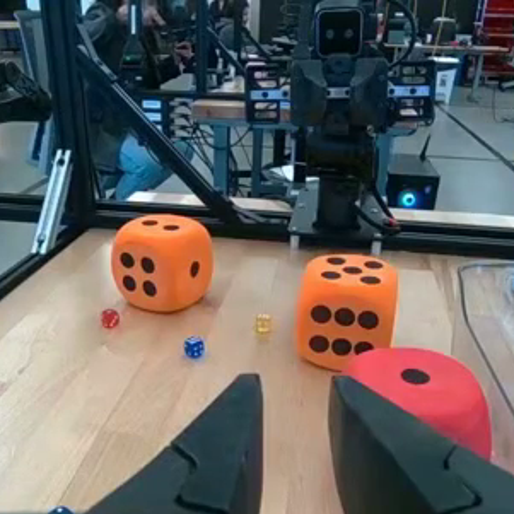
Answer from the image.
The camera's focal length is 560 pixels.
Operator: To make the red die at pixel <414, 376>'s bounding box enclose the table-top orange die at pixel <163, 262> as well, do you extend it on the right or left side?
Robot: left
Operator: If the table-top orange die at pixel <163, 262> is dragged toward the red die at pixel <414, 376>, which side of the table-top orange die at pixel <163, 262> trails, left or right?
Robot: left
